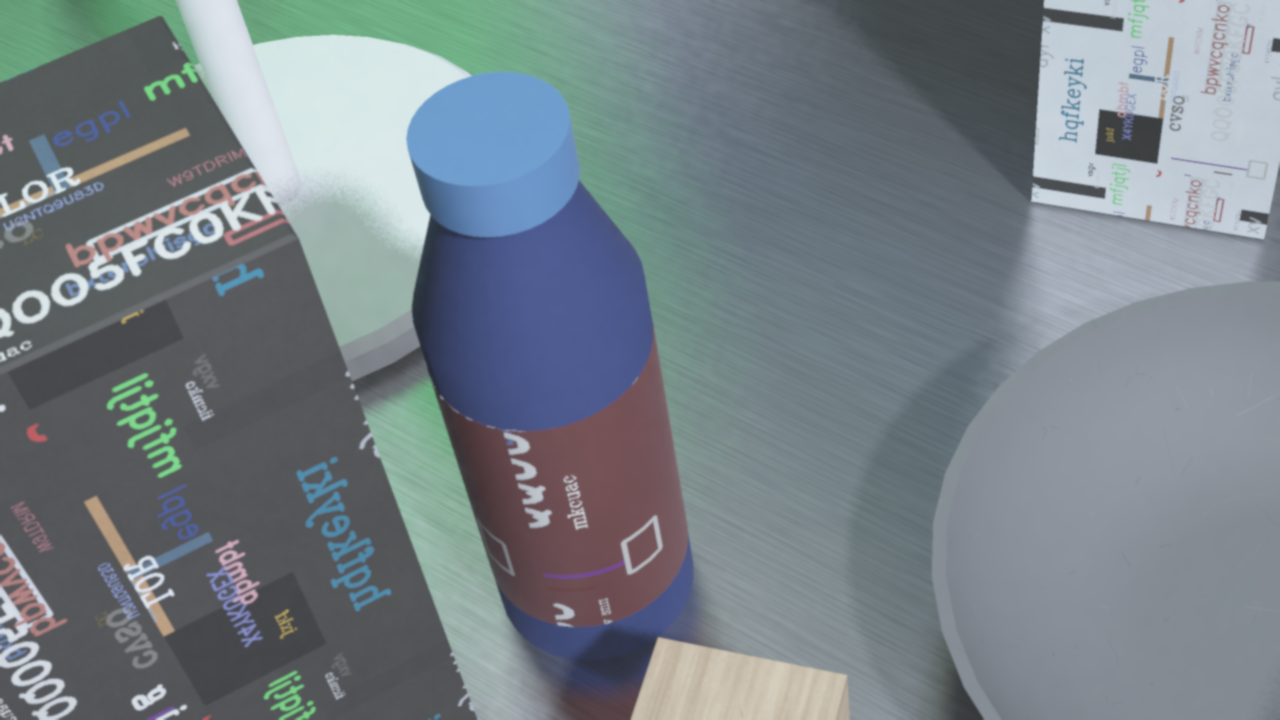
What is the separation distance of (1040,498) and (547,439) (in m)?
0.128

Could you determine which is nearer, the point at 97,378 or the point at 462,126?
the point at 97,378

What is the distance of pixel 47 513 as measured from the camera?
1.001 feet

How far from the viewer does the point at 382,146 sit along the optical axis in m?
0.534

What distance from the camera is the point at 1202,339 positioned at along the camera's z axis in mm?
440

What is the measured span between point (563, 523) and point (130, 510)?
4.07 inches

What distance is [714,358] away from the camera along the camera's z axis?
486 mm

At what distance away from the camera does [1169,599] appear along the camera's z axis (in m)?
0.420

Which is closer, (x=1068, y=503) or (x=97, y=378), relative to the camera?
(x=97, y=378)

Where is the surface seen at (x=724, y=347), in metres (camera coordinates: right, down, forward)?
(0.022, -0.003, 0.488)

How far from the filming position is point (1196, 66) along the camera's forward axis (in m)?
0.454

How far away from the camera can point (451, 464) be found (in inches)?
18.66

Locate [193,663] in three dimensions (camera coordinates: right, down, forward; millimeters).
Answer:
(-84, 57, 349)

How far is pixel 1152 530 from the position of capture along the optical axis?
432 millimetres

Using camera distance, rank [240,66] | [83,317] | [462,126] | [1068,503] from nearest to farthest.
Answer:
[83,317] < [462,126] < [1068,503] < [240,66]

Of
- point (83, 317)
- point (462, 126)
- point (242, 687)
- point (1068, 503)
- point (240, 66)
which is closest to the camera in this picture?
point (83, 317)

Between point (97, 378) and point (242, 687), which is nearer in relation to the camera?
point (97, 378)

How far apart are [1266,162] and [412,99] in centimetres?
24.0

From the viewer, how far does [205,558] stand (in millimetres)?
331

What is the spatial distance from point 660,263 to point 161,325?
0.772 ft

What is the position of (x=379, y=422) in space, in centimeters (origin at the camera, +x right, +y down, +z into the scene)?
(-6.8, 1.6, 48.6)

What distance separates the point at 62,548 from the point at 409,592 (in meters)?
0.077

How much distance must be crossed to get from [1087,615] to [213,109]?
22.6cm
